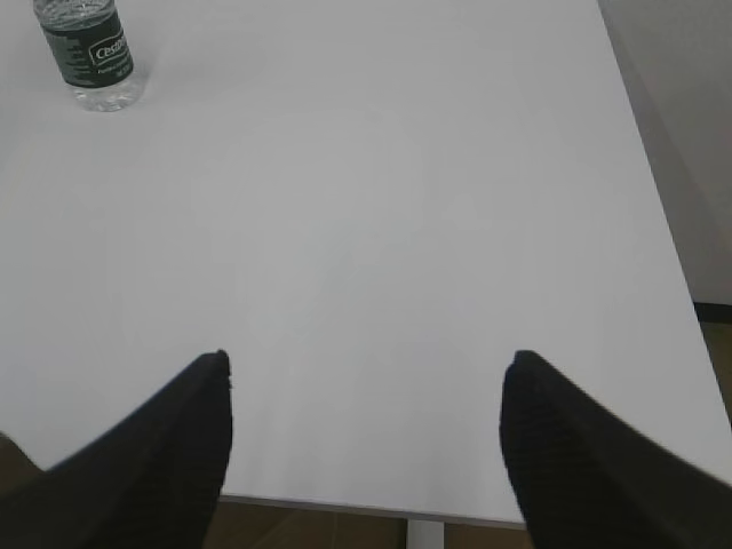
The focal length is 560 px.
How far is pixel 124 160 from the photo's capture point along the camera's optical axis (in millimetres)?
458

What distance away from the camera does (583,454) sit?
0.084 metres

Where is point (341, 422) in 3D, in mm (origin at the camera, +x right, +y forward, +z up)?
(-16, 328, -99)

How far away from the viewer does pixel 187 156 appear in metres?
0.464

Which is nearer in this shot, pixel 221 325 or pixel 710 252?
pixel 221 325

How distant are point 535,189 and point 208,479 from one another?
0.396 m

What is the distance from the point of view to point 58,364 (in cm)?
34.7

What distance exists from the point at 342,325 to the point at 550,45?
38.6cm

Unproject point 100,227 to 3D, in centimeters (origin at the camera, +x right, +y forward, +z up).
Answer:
(-19.8, 41.6, 2.0)

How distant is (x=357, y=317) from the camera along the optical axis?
0.373 metres

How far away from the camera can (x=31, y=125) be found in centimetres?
47.9

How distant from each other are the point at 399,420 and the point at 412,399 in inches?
0.59

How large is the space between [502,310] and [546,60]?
30.3 centimetres

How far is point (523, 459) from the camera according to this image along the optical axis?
10.7cm

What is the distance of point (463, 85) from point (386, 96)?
2.99 inches

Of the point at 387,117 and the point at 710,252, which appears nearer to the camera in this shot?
the point at 387,117

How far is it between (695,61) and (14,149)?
0.768 m

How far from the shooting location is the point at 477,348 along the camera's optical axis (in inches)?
14.20

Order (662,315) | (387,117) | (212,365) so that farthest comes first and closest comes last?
(387,117), (662,315), (212,365)

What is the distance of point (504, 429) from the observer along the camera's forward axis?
0.383ft

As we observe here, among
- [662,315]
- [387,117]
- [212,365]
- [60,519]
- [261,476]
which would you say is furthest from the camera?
[387,117]

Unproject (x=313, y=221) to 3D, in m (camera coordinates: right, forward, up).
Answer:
(-0.041, 0.424, 0.024)

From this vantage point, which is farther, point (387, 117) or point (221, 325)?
point (387, 117)
